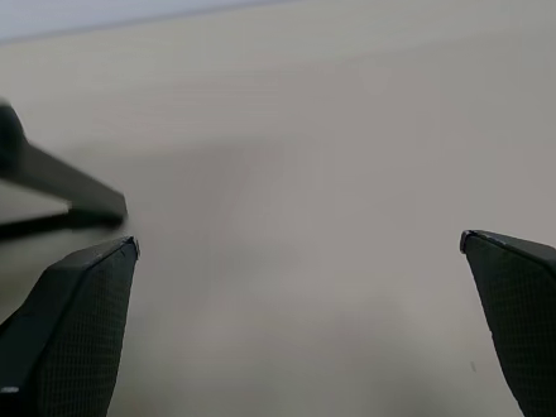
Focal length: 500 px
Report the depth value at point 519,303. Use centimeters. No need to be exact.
8 cm from the camera.
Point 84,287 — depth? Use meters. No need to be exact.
Estimated at 0.07 m.
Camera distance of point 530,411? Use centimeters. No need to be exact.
Roughly 8 cm.
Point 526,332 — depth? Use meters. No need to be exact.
I'd estimate 0.08 m.
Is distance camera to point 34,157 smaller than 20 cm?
Yes.
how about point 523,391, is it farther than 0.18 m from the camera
No.
